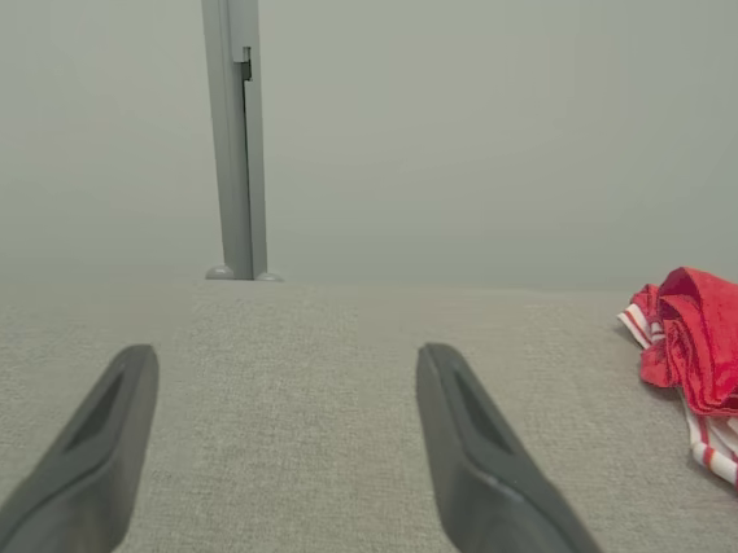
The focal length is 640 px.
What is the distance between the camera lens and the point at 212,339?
373mm

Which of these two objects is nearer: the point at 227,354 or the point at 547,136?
the point at 227,354

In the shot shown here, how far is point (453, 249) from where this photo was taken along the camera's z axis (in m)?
0.781

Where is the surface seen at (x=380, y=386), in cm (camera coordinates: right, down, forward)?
(0.5, 5.7, 33.5)

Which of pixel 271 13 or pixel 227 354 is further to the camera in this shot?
pixel 271 13

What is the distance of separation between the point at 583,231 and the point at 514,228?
0.247 ft

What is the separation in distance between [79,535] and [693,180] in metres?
0.783

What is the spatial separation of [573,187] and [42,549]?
742 millimetres

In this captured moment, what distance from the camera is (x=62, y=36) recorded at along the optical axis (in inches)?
27.34

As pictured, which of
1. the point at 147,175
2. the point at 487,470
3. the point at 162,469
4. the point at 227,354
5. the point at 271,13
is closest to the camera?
the point at 487,470

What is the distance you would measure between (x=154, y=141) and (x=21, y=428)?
527mm

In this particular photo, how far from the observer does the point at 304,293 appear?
45.8 centimetres

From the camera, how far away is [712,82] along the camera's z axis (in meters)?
0.703

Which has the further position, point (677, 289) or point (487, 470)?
point (677, 289)

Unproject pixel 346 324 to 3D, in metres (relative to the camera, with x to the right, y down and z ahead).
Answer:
(-0.016, 0.031, 0.409)

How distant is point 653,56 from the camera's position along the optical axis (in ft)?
2.274

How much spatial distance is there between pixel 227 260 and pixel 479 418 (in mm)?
747

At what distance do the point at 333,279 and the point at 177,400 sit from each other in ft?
1.623

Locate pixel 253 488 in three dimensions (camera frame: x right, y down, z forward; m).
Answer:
(-0.048, 0.087, 0.256)

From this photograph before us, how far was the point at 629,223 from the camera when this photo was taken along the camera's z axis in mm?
765

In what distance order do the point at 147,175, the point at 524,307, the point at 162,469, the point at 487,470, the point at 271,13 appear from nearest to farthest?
the point at 487,470
the point at 162,469
the point at 524,307
the point at 271,13
the point at 147,175

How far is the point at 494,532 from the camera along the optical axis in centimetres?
7.7

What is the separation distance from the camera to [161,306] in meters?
0.417
